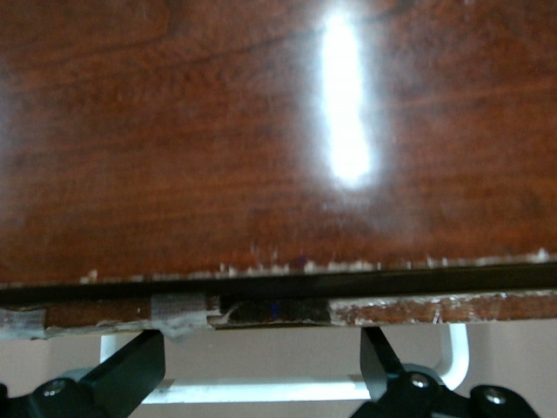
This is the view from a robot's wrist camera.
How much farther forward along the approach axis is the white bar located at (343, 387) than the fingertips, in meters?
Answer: Something like 0.043 meters.
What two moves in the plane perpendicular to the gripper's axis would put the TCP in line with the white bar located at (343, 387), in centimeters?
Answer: It's 4.9 centimeters to the right and 5.2 centimeters down in the gripper's frame.
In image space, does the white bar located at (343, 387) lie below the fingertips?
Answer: Yes.
